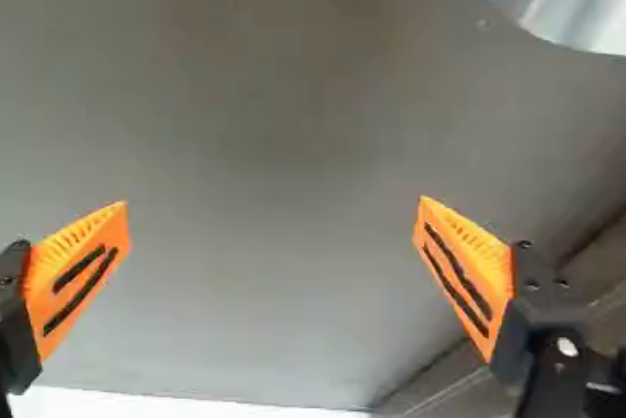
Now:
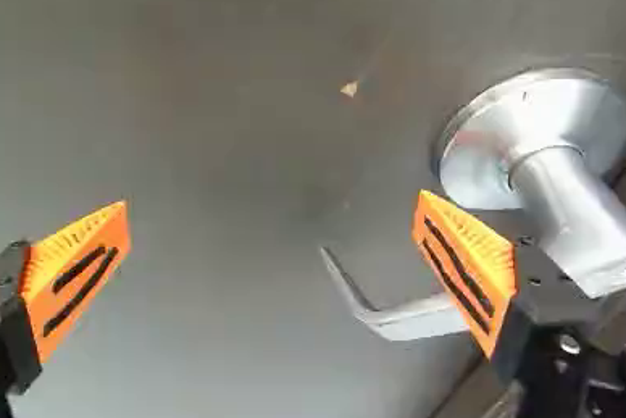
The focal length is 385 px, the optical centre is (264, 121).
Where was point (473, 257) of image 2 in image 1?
on the gripper
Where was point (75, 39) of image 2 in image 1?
out of view
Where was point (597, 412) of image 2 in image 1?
on the gripper
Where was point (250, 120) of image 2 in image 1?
out of view
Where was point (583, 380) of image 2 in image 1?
on the gripper
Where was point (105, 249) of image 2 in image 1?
on the gripper
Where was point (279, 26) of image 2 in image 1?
out of view
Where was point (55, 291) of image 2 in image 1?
on the gripper
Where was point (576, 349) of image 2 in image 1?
on the gripper
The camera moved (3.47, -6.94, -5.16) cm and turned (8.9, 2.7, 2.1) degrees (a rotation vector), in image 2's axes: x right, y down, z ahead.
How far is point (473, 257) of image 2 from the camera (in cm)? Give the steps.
Match in image 1: it moves with the camera, so can't triangulate
Depth by eye: about 13.4 cm
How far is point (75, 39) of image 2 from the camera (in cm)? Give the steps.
Match in image 1: out of view, so can't triangulate
Depth by eye: about 15.9 cm
